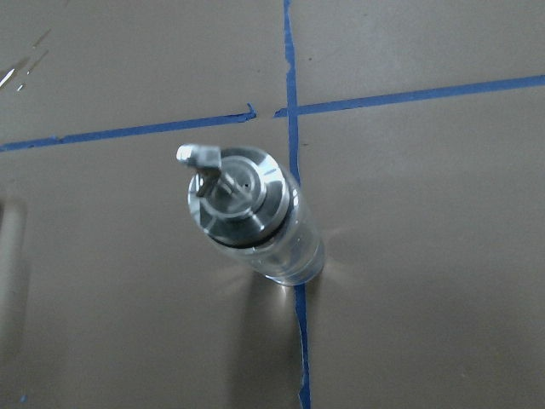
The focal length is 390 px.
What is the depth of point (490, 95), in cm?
35.9
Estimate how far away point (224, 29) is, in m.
0.438
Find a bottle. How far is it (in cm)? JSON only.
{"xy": [247, 202], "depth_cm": 19.2}
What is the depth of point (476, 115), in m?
0.357
